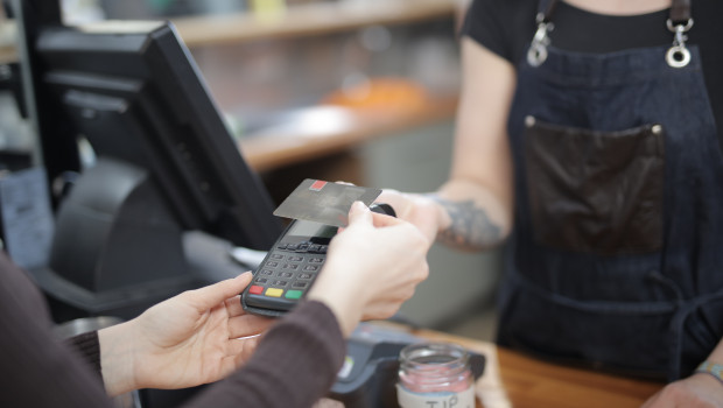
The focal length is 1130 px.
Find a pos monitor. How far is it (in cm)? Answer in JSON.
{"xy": [137, 167], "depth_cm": 123.5}
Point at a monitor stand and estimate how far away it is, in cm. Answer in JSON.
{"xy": [114, 245], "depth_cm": 122.7}
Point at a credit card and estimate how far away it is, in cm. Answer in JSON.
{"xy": [324, 202], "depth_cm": 98.3}
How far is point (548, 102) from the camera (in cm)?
126.9
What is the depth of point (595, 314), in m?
1.283
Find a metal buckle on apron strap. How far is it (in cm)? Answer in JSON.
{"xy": [540, 42], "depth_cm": 127.1}
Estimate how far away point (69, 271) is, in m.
1.263
